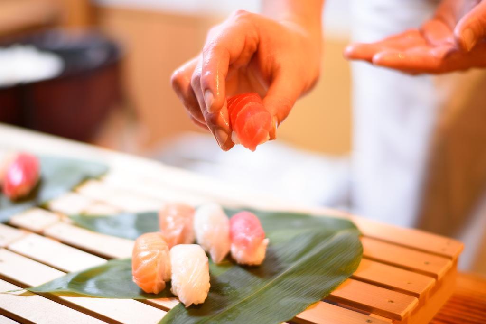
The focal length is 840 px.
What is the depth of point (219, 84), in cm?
61.2
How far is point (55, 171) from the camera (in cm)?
86.9
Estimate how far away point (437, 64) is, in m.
0.715
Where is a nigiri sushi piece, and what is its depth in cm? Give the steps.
Location: (189, 274)
Edges: (186, 244), (193, 303)
Apparent span = sqrt((193 - 186)^2 + (303 - 244)^2) = 59 px
Real span ≈ 4.6 cm
Distance from the camera = focal length * real span / apparent span = 840 * 4.6 / 59 = 65.5 cm
